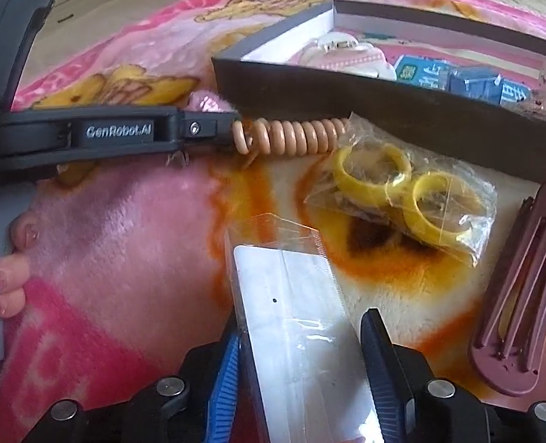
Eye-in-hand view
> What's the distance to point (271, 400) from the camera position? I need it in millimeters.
96 mm.
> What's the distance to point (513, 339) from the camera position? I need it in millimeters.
107 mm.
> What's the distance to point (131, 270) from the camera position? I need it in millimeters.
158 mm.
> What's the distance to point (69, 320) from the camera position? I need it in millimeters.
145 mm.
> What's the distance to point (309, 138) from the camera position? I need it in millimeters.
181 mm.
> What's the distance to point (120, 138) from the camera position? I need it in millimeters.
121 mm.
